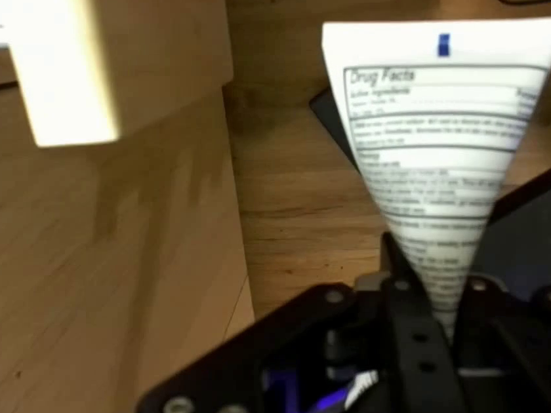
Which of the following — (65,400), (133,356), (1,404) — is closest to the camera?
(1,404)

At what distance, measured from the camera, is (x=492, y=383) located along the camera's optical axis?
9.0 centimetres

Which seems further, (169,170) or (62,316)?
(169,170)

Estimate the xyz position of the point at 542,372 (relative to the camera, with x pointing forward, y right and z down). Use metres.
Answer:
(0.083, 0.049, 0.030)

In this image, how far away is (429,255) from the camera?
12.1 centimetres

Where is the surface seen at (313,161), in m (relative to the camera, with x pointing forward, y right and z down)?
(1.008, 0.082, -0.095)

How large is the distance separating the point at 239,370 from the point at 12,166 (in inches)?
10.89

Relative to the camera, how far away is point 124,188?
0.469 m

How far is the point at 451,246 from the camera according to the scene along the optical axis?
12.0cm

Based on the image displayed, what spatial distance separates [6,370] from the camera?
301mm

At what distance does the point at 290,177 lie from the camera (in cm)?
102.7

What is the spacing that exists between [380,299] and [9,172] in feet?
0.896

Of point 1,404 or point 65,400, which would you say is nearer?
point 1,404

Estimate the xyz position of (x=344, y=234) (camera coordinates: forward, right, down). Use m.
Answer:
(1.062, 0.155, 0.062)

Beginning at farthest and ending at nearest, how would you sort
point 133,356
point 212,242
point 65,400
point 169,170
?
point 212,242
point 169,170
point 133,356
point 65,400

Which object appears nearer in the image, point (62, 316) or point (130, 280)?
point (62, 316)

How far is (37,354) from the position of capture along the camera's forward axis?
327 mm

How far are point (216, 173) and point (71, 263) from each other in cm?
45.1

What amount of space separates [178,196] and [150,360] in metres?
0.205

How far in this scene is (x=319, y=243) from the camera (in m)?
1.078

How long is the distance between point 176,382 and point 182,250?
0.543 metres

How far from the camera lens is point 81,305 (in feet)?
1.250

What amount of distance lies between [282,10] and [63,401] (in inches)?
30.02
